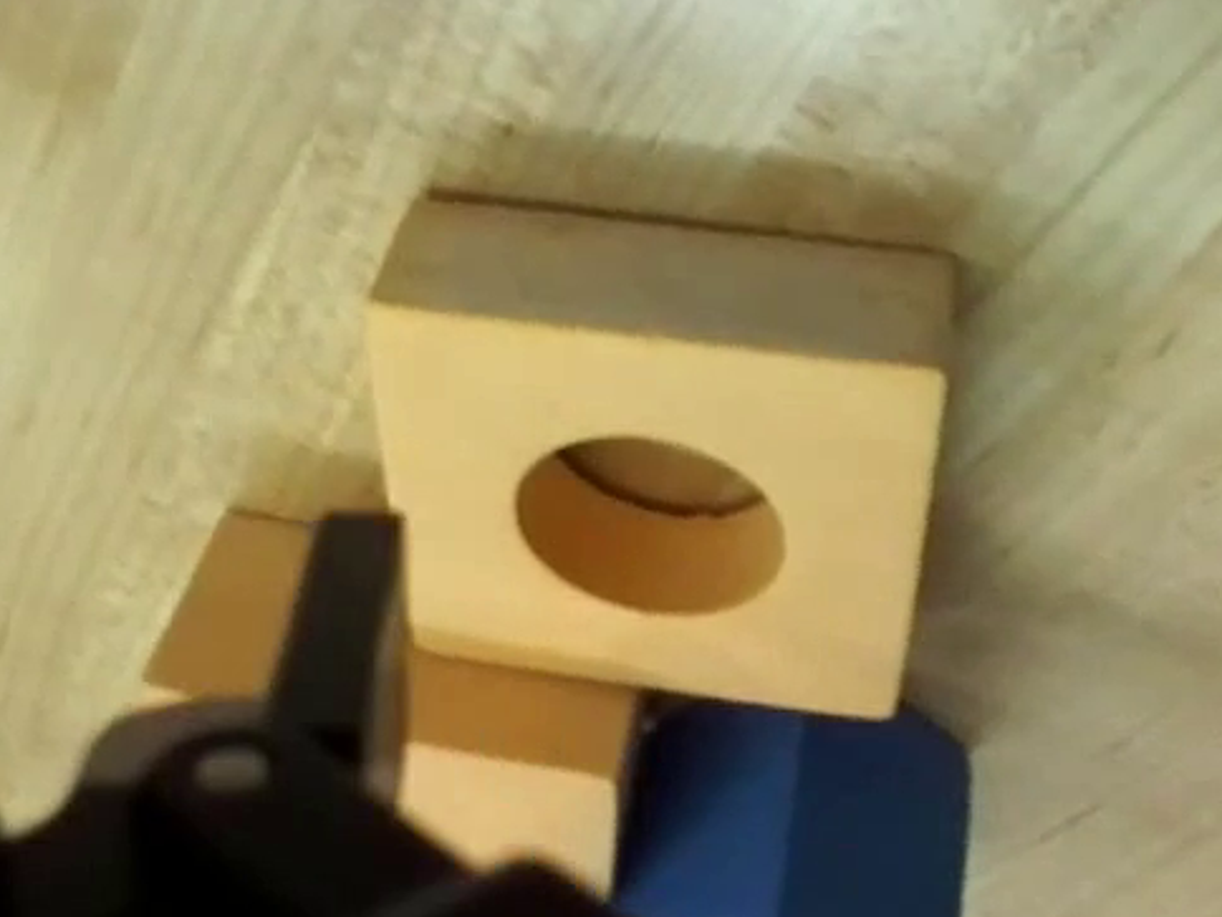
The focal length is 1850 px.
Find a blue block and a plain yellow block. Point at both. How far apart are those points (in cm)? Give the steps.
Blue block: pixel (794, 829), depth: about 27.8 cm
Plain yellow block: pixel (660, 382), depth: about 23.7 cm
Gap in the image plane: about 7.1 cm
Depth gap = 27.8 - 23.7 = 4.1 cm
Straight-line distance = sqrt(gap in the image plane^2 + depth gap^2) = sqrt(7.1^2 + 4.1^2) = 8.2 cm
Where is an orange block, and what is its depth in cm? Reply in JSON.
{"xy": [513, 761], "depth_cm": 27.9}
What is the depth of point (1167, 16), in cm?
21.3
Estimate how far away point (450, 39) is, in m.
0.24
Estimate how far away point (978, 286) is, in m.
0.24
